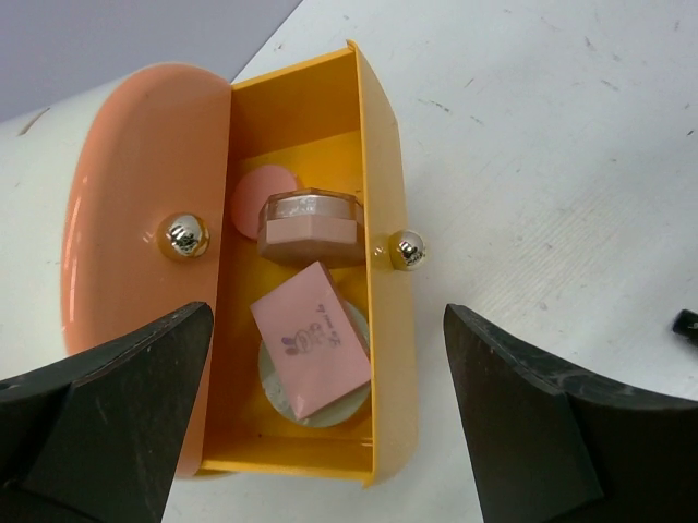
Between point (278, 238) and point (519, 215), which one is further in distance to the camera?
point (519, 215)

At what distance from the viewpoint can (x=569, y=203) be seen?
0.332 metres

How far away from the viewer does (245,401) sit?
0.916 feet

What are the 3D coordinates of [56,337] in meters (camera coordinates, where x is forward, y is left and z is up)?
(0.156, 0.105, -0.026)

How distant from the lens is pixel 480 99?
14.92 inches

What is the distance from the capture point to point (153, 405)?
0.107 meters

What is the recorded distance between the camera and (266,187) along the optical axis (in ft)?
0.980

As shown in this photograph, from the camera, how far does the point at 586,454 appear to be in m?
0.063

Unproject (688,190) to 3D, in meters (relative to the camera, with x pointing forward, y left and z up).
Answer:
(0.304, -0.250, 0.054)

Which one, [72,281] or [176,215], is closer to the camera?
[72,281]

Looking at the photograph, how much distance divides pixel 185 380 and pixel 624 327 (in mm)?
302

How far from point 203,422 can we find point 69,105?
163mm

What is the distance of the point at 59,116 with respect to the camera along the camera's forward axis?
192mm

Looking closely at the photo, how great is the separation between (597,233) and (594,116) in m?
0.098

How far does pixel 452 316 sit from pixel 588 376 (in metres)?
0.059

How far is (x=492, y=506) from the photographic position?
0.339 ft

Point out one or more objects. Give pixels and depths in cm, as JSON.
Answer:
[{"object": "pink round compact", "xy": [251, 196], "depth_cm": 30.2}, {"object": "pale round compact", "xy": [279, 390], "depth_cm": 24.7}, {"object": "pinkish jar", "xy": [311, 223], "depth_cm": 22.6}, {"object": "pink square compact", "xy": [314, 340], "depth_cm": 23.5}]
